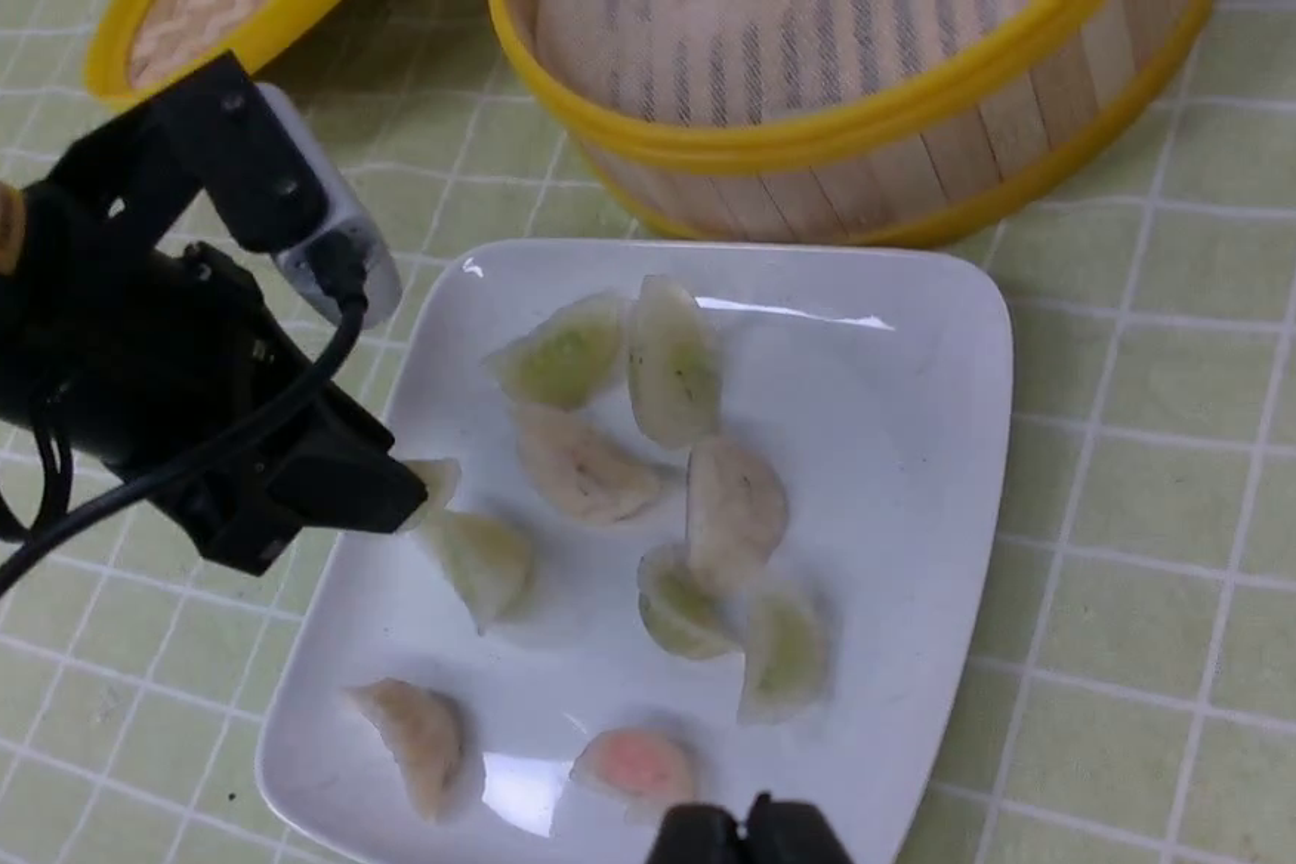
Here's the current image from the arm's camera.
How long is the pale green dumpling located at (552, 367) physically?
=> 5.0cm
Range to the steamer basket located at (749, 150)?
=> 42.3cm
I want to know how far the plate located at (861, 330) is from the camera.
=> 45.1cm
